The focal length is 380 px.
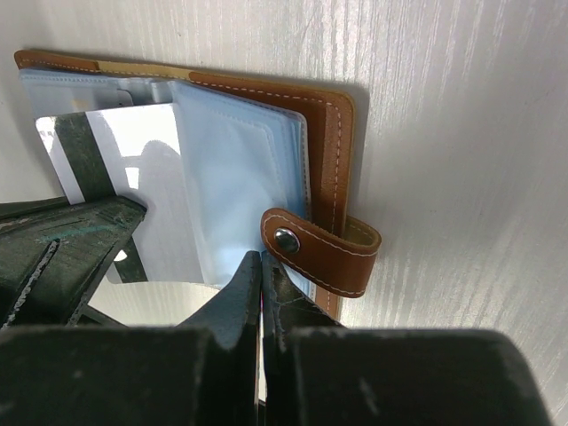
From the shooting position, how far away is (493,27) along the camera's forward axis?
86mm

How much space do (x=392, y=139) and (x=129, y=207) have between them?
0.10m

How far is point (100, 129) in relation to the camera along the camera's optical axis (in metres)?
0.13

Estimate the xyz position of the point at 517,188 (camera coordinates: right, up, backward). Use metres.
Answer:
(0.060, 0.006, -0.100)

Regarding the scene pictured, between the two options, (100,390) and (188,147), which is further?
(188,147)

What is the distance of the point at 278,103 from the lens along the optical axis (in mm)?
115

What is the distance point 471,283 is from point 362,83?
0.228ft

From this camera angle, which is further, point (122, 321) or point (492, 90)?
point (122, 321)

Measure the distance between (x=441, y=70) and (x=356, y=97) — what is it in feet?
0.07

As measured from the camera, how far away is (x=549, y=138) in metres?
0.09

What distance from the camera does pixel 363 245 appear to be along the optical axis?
0.12m

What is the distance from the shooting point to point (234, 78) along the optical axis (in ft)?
0.40

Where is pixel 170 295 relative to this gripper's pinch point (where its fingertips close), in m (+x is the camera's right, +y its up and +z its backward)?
(-0.055, -0.030, -0.066)

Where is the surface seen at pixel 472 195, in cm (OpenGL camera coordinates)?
(5.1, 0.5, -10.7)

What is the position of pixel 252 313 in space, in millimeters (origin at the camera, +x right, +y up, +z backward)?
(-7, -23, -86)

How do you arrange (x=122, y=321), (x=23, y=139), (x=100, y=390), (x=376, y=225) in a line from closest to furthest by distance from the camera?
1. (x=100, y=390)
2. (x=376, y=225)
3. (x=23, y=139)
4. (x=122, y=321)

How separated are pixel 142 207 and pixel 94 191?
0.02 m

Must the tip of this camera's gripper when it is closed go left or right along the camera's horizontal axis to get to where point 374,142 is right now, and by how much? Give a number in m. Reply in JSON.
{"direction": "right", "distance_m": 0.035}

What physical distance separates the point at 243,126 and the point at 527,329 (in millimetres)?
106

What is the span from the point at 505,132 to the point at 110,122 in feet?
0.40

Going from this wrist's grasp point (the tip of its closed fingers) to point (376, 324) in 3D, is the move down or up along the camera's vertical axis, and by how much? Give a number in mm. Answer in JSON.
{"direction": "down", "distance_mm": 25}

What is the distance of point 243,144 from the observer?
0.12m

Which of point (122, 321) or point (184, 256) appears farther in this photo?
point (122, 321)

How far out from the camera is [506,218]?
0.347ft

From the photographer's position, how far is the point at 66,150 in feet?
0.45

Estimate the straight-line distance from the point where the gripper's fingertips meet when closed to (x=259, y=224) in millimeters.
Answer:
21

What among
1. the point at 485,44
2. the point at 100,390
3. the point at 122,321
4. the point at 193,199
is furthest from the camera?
the point at 122,321
